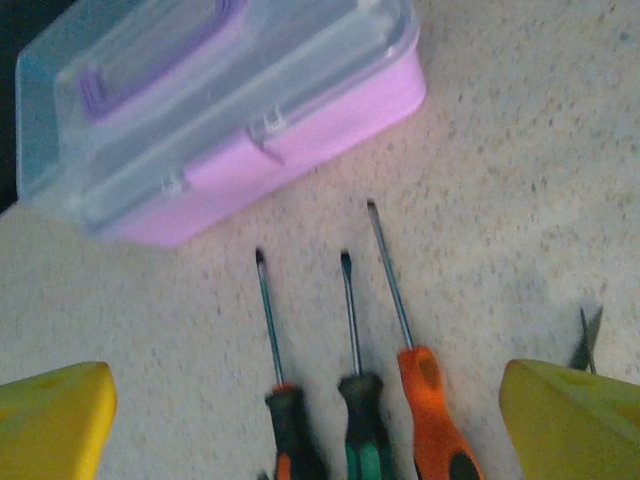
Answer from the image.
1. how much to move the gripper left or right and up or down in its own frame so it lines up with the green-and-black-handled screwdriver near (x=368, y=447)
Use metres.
Right by 0.035 metres; down by 0.133 metres
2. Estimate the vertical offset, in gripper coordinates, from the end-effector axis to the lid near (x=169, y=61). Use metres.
Up by 0.054 metres
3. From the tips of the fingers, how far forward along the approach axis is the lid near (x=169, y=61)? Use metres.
0.176 metres
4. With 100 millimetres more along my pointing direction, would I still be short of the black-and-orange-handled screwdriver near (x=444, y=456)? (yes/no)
No
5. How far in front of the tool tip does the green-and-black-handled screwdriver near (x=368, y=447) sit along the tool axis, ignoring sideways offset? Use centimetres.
8.0 centimetres
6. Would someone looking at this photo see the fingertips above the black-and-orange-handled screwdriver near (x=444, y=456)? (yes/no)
Yes
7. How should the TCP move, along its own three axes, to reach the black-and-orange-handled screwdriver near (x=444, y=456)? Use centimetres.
Right by 7.0 centimetres; down by 12.0 centimetres; forward by 6.6 centimetres
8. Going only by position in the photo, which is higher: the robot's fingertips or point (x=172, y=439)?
The robot's fingertips
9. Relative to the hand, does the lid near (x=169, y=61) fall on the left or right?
Left
